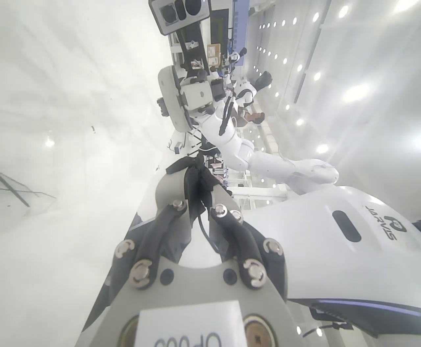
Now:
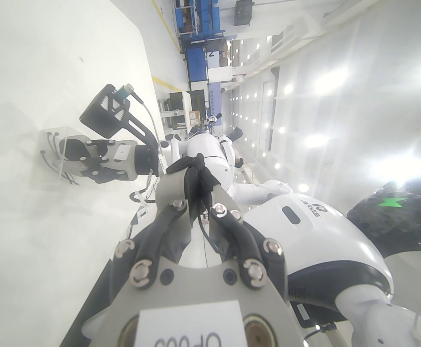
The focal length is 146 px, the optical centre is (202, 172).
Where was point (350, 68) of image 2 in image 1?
out of view
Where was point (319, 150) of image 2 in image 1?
[357, 107]
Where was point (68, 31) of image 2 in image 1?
out of view
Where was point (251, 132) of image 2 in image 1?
[278, 77]
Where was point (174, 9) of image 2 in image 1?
out of view
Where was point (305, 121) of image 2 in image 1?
[352, 64]
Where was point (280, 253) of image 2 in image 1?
on the gripper
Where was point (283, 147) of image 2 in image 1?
[312, 99]
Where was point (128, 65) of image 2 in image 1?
out of view
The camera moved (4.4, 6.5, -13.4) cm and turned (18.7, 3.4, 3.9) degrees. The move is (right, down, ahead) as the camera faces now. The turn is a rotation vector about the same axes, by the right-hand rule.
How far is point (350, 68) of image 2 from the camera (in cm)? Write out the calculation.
Same point in image 1: out of view, so can't triangulate
Estimated depth ≈ 338.7 cm
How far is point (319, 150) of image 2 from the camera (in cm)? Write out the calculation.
Same point in image 1: (357, 107)
Lens distortion: small
Corrected for the turn = (357, 107) rotated by (-18.7, -3.4, -3.9) degrees = (325, 152)
Shift in x = 325 - 319 = 6 px, too small to triangulate
Estimated depth ≈ 425.6 cm
